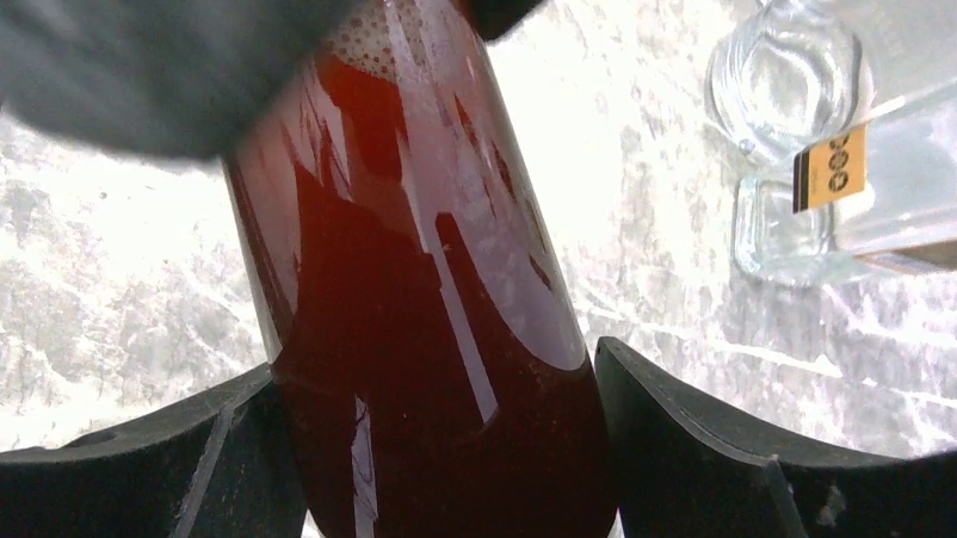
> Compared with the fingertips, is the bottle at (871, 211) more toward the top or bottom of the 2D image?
Top
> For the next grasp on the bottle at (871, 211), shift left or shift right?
Right
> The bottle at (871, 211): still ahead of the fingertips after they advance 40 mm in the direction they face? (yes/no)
Yes
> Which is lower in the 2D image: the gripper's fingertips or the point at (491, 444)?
The point at (491, 444)
